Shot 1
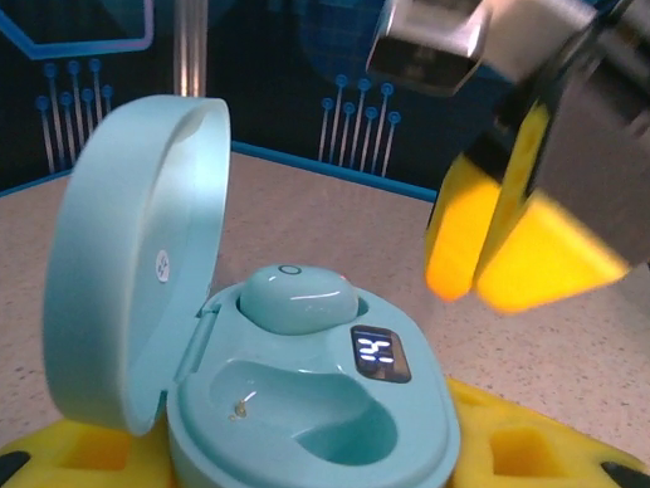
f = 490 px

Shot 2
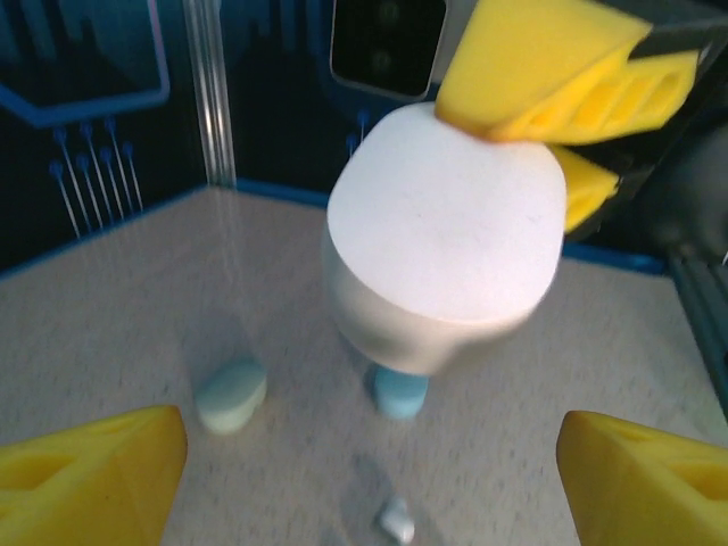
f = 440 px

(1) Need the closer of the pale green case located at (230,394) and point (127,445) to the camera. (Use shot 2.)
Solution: Point (127,445) is closer to the camera.
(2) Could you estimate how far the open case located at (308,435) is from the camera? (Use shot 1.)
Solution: Roughly 6.8 centimetres from the viewpoint.
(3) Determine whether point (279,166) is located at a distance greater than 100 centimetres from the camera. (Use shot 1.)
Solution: no
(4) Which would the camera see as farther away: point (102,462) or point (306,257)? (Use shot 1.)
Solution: Point (306,257) is further away.
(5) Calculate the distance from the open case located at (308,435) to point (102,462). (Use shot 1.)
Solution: Somewhere around 2.9 centimetres.
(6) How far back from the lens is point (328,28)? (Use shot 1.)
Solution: Somewhere near 72.3 centimetres.
